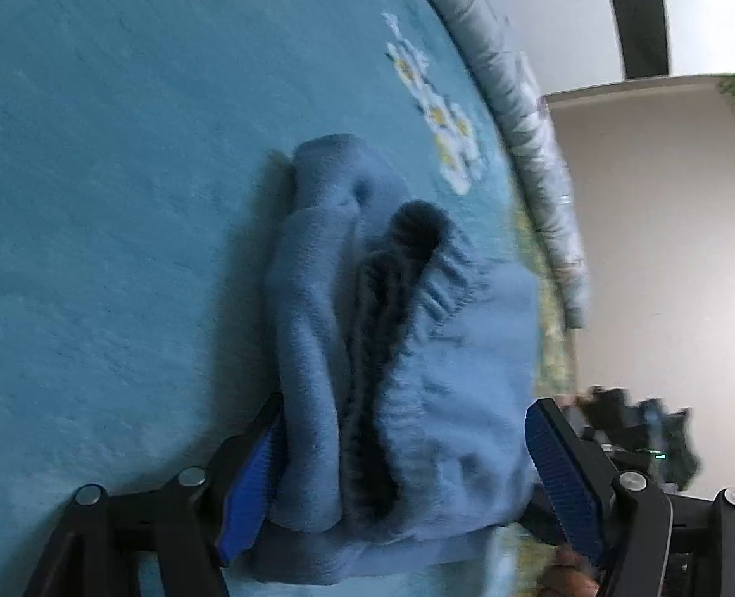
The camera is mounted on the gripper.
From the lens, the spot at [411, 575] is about 18.6 cm away.
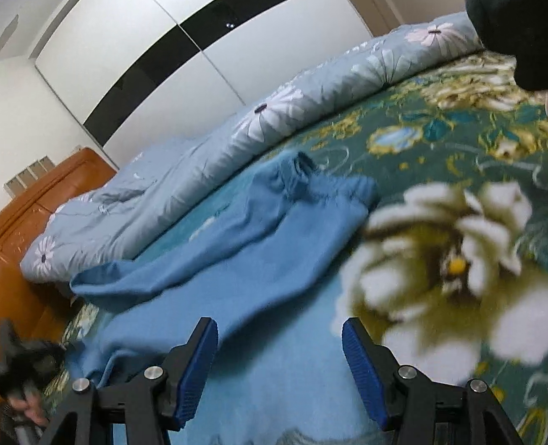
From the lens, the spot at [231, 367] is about 16.8 cm away.
